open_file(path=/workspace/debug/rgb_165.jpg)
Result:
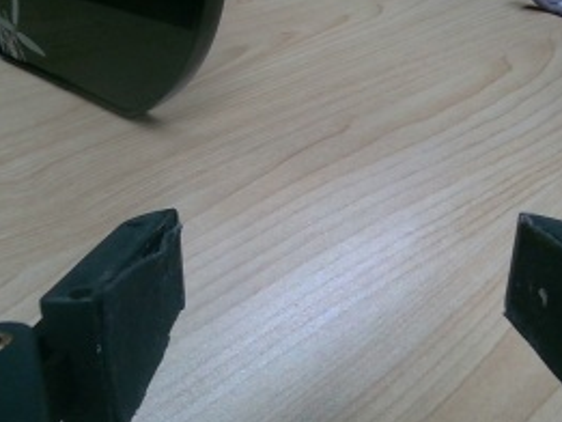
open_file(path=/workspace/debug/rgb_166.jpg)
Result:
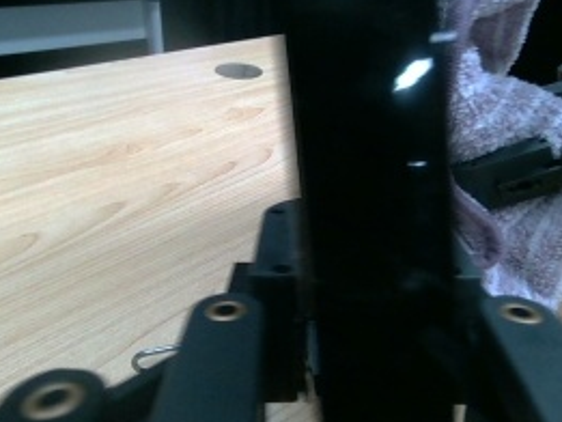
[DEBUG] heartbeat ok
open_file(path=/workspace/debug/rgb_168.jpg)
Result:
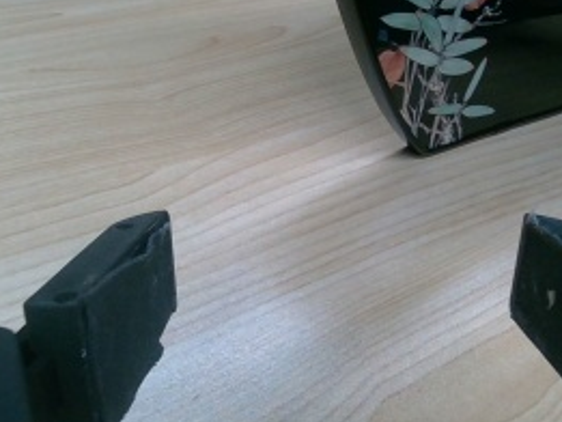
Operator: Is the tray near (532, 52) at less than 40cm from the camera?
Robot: Yes
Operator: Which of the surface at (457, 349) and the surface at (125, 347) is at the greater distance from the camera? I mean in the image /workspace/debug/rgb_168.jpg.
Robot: The surface at (457, 349)
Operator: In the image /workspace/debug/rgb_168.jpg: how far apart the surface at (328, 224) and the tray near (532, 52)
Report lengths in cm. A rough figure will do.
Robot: 12cm
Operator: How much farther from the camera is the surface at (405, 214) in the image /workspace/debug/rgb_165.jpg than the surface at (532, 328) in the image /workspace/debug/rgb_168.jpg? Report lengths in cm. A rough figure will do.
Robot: 10cm
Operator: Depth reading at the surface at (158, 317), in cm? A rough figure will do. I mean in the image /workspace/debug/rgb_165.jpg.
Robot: 9cm
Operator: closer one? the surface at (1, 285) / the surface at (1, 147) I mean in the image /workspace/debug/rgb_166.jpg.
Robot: The surface at (1, 285)
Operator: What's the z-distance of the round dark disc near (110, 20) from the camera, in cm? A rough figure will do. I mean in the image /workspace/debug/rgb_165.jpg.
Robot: 20cm
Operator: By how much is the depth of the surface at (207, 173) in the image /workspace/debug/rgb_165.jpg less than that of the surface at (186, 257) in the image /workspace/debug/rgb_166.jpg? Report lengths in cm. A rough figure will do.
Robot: 4cm
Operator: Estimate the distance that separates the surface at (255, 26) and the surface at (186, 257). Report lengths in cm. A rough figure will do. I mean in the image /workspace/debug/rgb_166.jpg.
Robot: 235cm
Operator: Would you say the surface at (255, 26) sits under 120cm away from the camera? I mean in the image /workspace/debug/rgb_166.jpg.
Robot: No
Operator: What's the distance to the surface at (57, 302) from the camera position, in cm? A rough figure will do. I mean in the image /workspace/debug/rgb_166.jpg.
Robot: 22cm
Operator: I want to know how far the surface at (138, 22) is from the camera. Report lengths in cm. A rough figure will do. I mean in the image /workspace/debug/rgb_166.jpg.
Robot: 180cm
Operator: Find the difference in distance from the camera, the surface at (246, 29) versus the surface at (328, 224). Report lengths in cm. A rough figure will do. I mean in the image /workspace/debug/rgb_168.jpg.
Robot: 10cm
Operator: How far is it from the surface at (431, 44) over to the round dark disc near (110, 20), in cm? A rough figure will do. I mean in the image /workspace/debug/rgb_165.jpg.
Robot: 20cm
